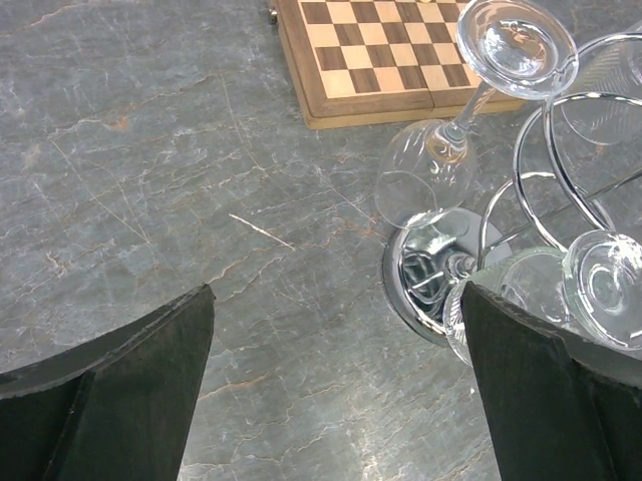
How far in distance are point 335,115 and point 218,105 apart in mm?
120

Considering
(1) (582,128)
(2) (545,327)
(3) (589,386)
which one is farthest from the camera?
(1) (582,128)

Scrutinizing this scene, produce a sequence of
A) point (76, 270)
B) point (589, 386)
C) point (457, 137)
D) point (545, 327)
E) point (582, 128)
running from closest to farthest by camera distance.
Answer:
1. point (589, 386)
2. point (545, 327)
3. point (457, 137)
4. point (582, 128)
5. point (76, 270)

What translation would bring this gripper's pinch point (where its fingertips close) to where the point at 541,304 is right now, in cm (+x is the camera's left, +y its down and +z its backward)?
(-10.2, 1.2, -5.8)

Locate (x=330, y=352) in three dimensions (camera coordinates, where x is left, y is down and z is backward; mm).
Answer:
(-9, 101, -392)

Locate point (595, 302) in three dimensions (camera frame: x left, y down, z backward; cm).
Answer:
(-12.4, 2.8, -18.9)

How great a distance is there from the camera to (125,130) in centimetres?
41.6

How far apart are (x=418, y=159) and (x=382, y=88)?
17.1 centimetres

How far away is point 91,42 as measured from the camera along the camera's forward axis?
43.7cm

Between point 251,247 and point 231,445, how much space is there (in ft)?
0.553

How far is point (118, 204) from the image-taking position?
0.393 m

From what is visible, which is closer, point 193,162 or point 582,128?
point 582,128

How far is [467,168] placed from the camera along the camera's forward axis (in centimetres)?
33.0

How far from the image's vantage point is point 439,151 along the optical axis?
0.318 metres

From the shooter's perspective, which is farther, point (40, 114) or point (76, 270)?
point (40, 114)

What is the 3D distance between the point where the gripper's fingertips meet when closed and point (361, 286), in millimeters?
273

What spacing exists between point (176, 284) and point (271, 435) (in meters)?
0.151

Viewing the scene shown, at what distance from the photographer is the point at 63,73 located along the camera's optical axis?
42.0cm

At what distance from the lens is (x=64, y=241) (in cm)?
37.3

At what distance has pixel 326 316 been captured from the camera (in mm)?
401

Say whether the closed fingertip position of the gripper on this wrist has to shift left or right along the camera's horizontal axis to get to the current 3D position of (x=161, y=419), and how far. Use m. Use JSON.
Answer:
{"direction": "left", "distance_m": 0.045}

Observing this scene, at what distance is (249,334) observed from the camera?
381mm

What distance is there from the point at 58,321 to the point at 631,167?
676 mm

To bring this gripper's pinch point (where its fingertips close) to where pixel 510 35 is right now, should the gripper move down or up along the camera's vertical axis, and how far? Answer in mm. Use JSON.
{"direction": "up", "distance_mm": 129}

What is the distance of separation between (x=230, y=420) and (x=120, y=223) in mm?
193

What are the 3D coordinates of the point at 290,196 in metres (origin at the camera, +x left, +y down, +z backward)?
(0.030, -0.043, -0.432)

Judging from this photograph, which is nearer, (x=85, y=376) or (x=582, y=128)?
(x=85, y=376)
